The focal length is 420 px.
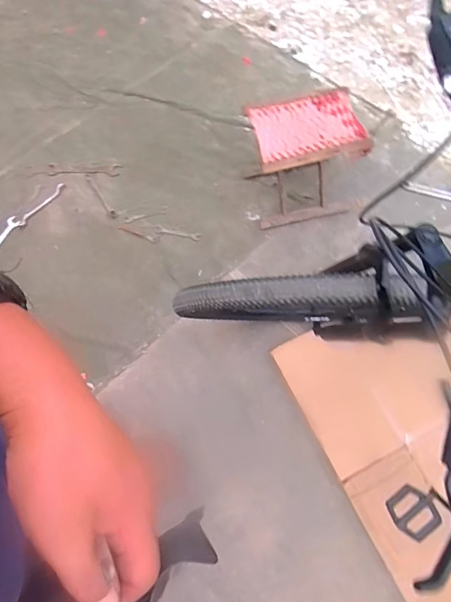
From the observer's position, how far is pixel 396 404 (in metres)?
1.098

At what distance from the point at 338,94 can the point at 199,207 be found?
54.0 centimetres

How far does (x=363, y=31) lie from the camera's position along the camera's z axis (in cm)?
169.2

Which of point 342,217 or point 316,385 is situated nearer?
point 316,385

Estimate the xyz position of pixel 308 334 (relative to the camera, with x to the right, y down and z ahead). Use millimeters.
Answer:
(236, 96, 1190)

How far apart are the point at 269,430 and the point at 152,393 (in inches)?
13.81

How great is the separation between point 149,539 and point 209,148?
4.717ft

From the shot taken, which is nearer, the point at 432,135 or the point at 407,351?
the point at 407,351

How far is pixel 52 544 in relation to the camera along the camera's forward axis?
208 mm

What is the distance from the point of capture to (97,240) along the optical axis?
4.549ft

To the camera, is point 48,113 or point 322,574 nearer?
point 322,574

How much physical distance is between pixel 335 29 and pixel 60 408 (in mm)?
1944

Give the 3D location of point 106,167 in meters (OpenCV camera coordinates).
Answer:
(-0.423, -0.471, 1.476)

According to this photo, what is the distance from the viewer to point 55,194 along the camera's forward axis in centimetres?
144.2

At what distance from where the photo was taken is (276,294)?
2.176ft

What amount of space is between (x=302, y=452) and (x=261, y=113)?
3.113ft

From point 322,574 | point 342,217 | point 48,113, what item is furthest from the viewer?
point 48,113

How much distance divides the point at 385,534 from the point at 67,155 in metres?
1.530

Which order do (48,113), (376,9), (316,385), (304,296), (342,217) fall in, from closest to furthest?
1. (304,296)
2. (316,385)
3. (342,217)
4. (48,113)
5. (376,9)

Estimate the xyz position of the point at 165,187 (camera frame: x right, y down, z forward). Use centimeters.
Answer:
(-20.9, -39.7, 145.3)

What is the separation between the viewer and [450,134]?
1447mm

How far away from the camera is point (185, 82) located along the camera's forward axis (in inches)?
65.35

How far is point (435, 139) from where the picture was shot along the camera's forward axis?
1.464 metres
